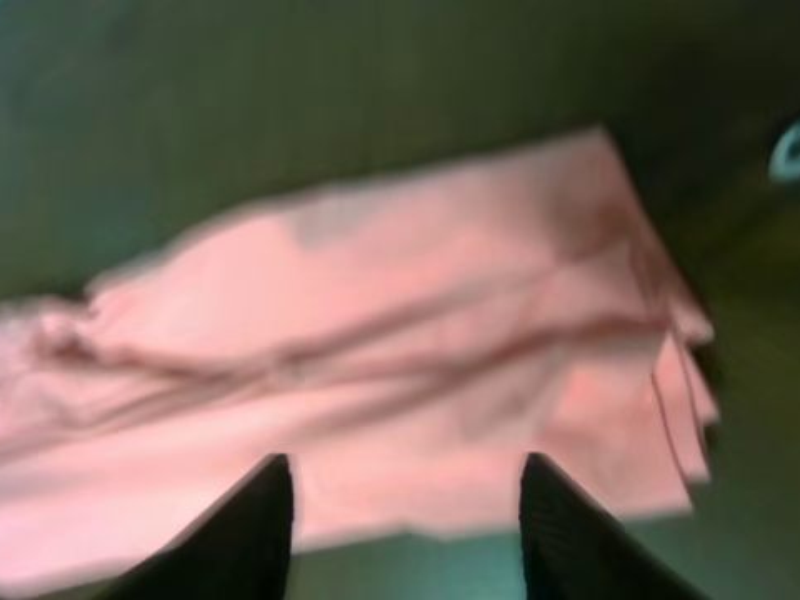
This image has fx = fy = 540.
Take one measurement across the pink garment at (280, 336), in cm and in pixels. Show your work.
Actual size ≈ 17.0 cm
Edges: (263, 203), (308, 547)
Apparent size = √((308 − 263)² + (547 − 203)²) = 347 px
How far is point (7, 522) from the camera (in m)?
0.320
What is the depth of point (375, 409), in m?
0.241
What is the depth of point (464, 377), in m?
0.226
